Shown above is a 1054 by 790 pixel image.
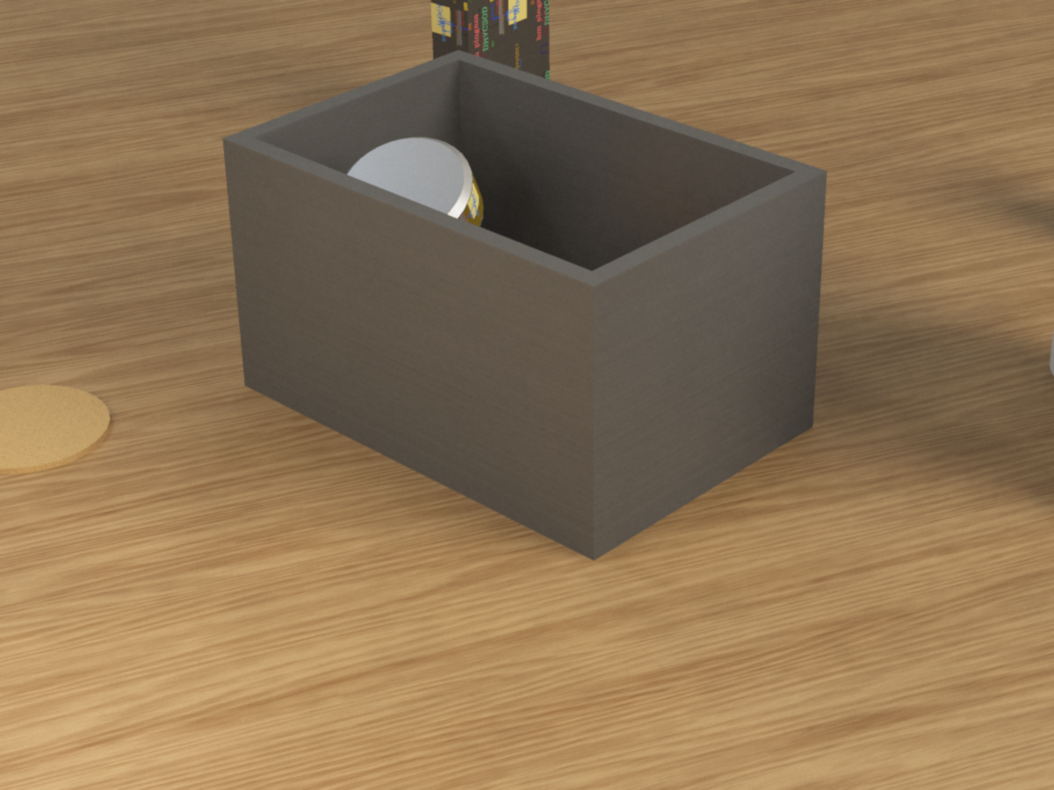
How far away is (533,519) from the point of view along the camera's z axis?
1243mm

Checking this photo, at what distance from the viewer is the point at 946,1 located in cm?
201.9

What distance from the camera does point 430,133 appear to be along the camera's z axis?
143.1 centimetres

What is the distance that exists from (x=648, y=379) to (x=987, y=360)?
316 millimetres

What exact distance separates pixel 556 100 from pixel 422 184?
0.411 ft

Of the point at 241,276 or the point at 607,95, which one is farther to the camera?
the point at 607,95

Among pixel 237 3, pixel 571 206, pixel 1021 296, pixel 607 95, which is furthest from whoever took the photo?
pixel 237 3

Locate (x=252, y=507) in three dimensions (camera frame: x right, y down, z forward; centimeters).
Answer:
(-15.9, 6.5, 127.3)

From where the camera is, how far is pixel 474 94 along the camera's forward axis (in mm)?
1429

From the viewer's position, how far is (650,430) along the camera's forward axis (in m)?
1.22

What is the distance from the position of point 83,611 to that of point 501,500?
243mm

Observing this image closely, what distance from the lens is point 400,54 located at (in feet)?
6.30

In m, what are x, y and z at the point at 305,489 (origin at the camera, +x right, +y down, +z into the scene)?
(-0.130, 0.055, 1.290)

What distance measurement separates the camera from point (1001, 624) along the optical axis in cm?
116.0

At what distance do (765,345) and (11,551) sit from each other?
0.45 m

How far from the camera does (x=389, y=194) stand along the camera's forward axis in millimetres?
1242

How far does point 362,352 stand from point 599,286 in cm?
21.1

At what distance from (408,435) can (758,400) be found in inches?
8.14

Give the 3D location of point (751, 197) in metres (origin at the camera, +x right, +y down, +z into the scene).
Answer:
(0.126, -0.110, 1.230)

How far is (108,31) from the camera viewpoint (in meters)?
1.98

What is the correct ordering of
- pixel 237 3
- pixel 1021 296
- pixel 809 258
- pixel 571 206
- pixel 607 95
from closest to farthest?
pixel 809 258
pixel 571 206
pixel 1021 296
pixel 607 95
pixel 237 3

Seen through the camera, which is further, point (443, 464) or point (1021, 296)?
point (1021, 296)
